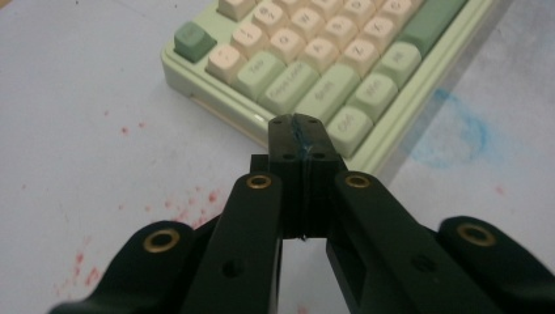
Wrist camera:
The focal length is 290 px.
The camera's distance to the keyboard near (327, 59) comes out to 5.8in.
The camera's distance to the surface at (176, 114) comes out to 7.3in.
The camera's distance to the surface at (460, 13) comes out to 6.1in.
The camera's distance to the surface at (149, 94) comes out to 7.8in.
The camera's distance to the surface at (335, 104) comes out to 5.4in.
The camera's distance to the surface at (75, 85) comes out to 8.4in.
